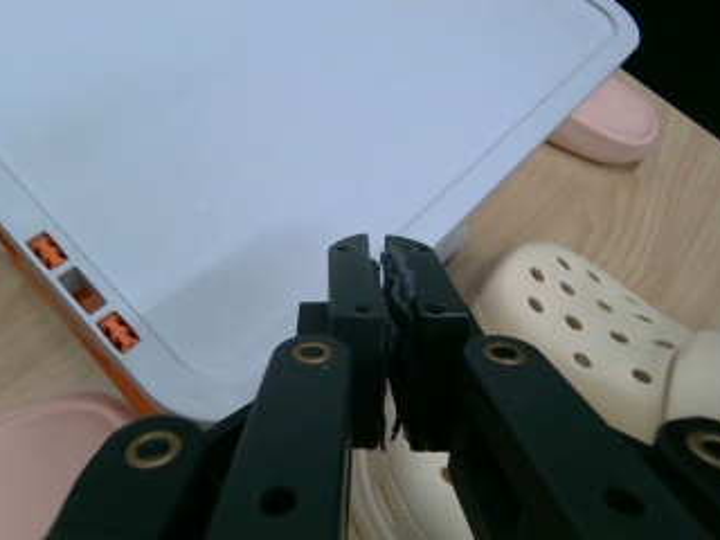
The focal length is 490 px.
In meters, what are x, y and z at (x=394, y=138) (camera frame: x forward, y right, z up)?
(0.155, 0.011, 0.042)

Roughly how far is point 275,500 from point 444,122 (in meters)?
0.140

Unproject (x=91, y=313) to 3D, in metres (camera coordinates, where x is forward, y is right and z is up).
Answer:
(0.107, -0.061, -0.010)

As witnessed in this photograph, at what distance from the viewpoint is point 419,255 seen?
0.096 metres

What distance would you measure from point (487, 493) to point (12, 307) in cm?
28.4

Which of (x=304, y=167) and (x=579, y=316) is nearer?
(x=304, y=167)

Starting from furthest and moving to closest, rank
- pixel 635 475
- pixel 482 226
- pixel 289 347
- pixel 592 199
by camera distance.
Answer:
pixel 592 199
pixel 482 226
pixel 289 347
pixel 635 475

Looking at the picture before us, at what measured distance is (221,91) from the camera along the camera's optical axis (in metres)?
0.147

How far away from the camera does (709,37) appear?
58.7cm

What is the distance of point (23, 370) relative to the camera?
0.247 metres

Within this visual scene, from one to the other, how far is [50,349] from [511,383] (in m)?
0.268

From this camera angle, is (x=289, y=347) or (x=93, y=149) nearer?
(x=289, y=347)

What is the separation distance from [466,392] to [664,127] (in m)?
0.522

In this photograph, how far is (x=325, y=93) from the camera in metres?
0.157

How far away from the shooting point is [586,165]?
43.2 cm

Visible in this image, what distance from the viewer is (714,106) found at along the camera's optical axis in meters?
0.619

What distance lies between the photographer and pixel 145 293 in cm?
11.2

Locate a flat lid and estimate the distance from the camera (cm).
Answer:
[223,147], 13.7 cm
